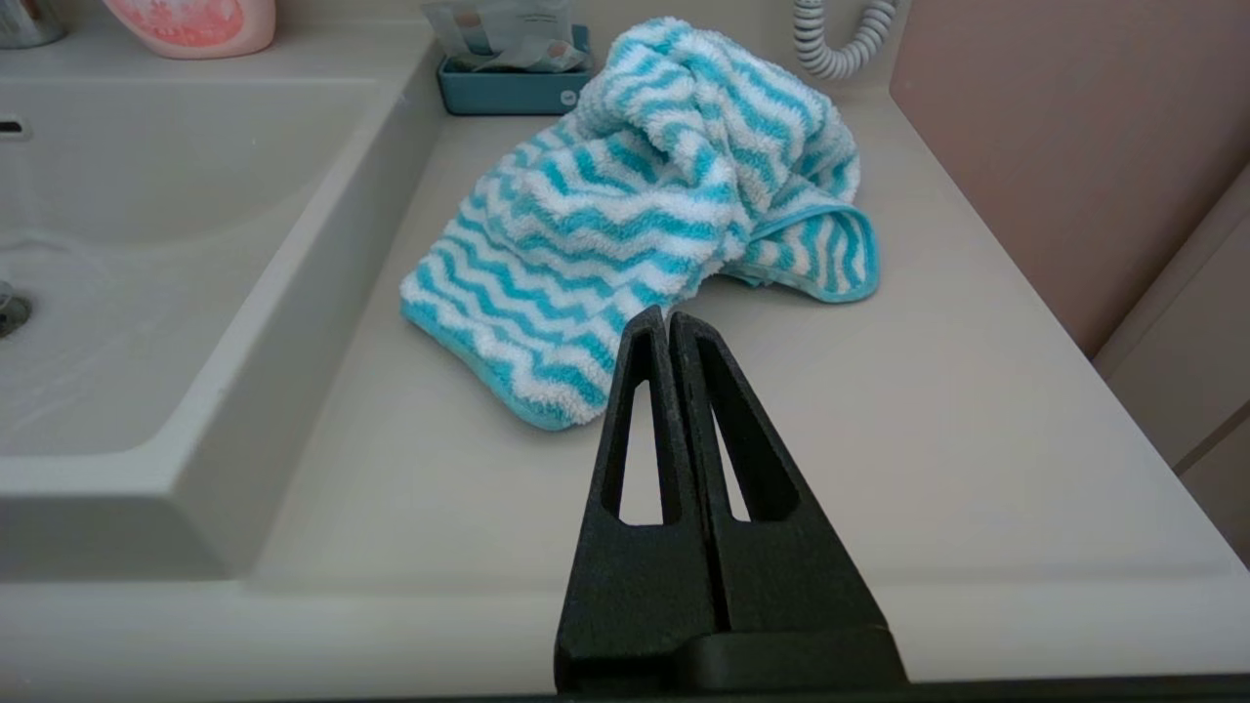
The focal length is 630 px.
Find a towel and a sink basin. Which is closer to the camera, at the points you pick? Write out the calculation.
Towel: pixel (684, 184), depth: about 27.1 cm
Sink basin: pixel (210, 182), depth: about 42.7 cm
Comparison: 27.1 < 42.7
Answer: towel
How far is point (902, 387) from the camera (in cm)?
29.9
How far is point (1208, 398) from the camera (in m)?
0.57
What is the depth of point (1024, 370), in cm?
30.5
